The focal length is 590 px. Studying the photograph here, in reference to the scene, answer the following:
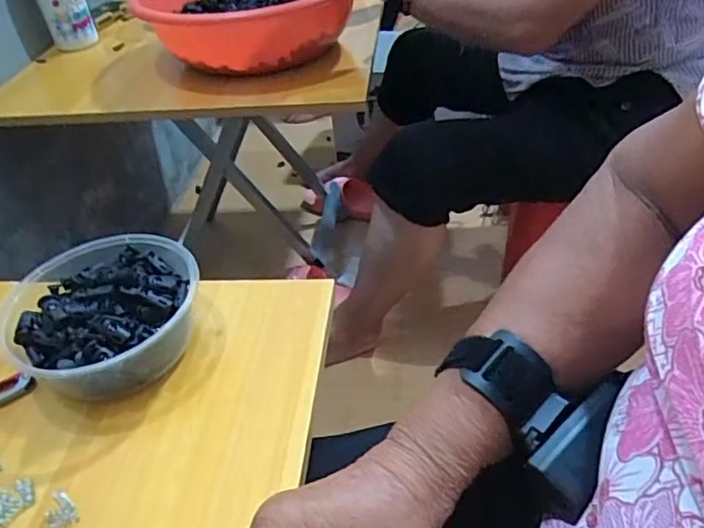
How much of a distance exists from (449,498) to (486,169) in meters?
0.656

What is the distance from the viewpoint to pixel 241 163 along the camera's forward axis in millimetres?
1553

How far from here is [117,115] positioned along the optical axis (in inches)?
31.94

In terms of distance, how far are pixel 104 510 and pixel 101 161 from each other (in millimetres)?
1026

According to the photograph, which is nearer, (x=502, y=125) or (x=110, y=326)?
(x=110, y=326)

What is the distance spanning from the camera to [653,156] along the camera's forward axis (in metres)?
0.313

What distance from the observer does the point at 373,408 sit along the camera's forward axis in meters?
1.005

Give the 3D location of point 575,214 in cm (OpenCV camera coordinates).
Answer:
(12.6, -2.8, 33.4)

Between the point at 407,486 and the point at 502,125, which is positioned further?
the point at 502,125

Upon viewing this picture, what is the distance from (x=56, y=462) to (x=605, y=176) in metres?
0.391

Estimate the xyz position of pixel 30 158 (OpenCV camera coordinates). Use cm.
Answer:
(-57.7, -19.0, 104.6)

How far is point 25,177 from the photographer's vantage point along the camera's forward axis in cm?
101.9

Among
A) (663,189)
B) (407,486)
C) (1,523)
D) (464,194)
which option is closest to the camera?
(407,486)

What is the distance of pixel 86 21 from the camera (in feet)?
3.190

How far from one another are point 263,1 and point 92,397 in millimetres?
762

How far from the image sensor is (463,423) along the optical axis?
0.288 metres

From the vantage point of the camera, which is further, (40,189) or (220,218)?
(220,218)

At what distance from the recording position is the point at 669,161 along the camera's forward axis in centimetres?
29.8

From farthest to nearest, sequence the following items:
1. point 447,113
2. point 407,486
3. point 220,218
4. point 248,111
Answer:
point 220,218 → point 447,113 → point 248,111 → point 407,486

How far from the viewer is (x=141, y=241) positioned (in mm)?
475

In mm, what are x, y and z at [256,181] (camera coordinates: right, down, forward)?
(-259, -224, 1599)

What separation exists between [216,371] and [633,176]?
30.3 cm

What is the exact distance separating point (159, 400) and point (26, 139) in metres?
0.851
